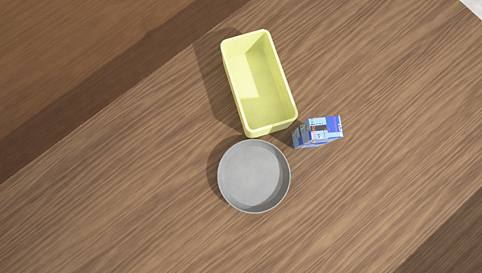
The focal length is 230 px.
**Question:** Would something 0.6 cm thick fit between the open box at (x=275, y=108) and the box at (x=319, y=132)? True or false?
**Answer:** true

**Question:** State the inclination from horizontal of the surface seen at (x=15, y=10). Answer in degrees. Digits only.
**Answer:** 90

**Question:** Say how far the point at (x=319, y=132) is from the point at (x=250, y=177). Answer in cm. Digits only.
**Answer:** 16.2

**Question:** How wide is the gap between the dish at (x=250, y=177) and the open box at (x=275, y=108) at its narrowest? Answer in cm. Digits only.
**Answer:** 0.5

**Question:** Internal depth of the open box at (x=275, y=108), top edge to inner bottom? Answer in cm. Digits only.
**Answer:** 6.1

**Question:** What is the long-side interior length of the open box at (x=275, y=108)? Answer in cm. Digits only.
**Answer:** 16.9

